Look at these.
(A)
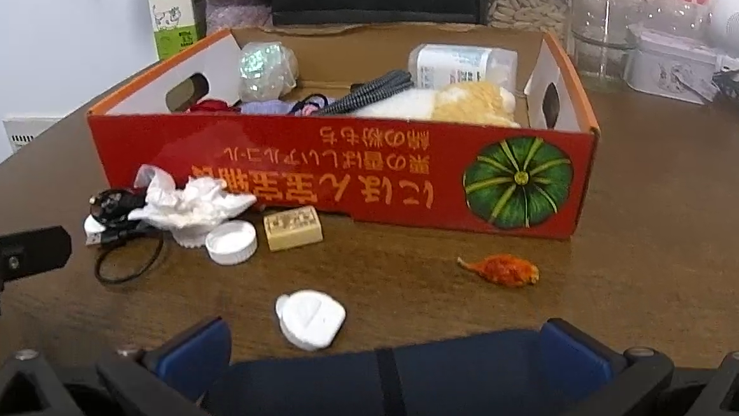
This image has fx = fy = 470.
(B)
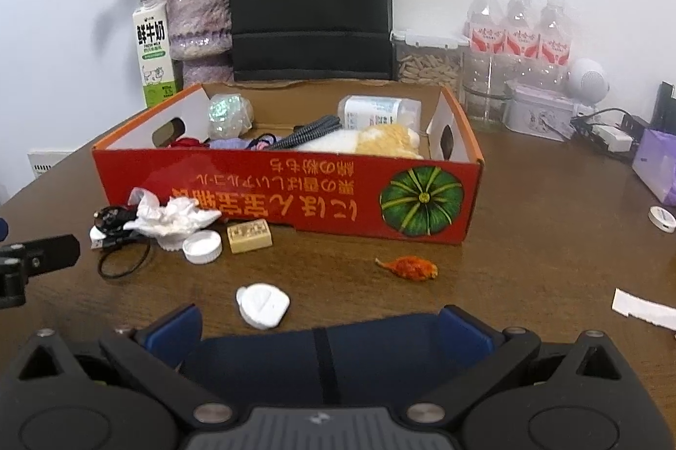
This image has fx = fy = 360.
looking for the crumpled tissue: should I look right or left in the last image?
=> Left.
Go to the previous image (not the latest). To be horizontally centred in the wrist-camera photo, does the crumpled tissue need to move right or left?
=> Right.
